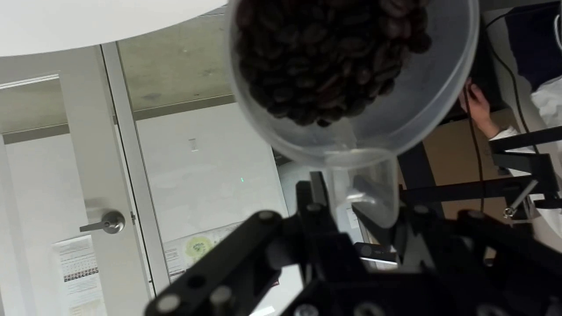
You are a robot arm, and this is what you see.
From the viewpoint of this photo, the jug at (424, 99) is 13.6 cm away.
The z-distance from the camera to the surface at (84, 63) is 110.8 cm.
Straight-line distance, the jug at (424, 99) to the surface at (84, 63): 125.4 cm.
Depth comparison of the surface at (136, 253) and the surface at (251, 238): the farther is the surface at (136, 253).
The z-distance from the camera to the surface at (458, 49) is 12.3 cm.
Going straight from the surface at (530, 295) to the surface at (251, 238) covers 8.9 cm.
